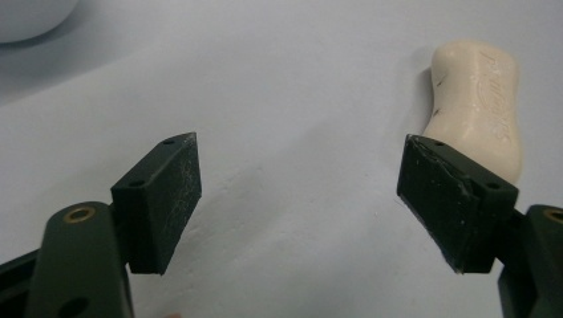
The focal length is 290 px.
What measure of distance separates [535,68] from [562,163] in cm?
7.8

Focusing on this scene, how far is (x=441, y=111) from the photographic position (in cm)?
15.4

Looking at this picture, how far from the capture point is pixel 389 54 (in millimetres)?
190

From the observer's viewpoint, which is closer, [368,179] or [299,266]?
[299,266]

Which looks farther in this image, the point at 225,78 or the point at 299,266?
the point at 225,78

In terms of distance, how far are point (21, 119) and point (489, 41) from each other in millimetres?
296

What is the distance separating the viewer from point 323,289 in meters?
0.127

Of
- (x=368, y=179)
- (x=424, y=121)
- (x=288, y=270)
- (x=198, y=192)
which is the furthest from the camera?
(x=424, y=121)

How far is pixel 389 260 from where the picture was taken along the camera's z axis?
138mm

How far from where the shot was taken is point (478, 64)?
0.519 ft

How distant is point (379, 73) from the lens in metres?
0.183

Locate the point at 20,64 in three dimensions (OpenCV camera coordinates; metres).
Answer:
(-0.130, -0.047, 0.142)

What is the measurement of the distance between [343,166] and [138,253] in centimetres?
10.7

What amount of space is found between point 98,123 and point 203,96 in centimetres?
5.2

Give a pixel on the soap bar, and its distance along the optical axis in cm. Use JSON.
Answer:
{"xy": [482, 107], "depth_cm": 14.5}

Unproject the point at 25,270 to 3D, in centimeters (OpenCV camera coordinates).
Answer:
(-5.4, 2.4, 6.1)

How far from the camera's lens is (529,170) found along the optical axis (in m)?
0.175

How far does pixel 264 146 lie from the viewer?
0.489 ft
